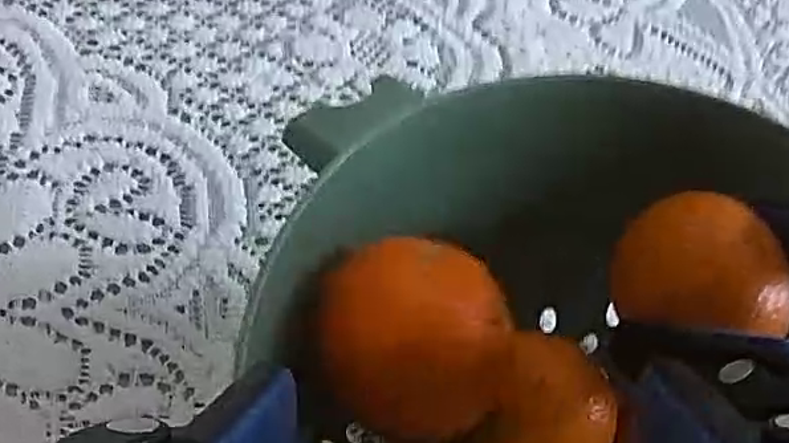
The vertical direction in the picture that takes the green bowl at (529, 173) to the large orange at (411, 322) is down.
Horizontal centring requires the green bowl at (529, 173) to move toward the left.
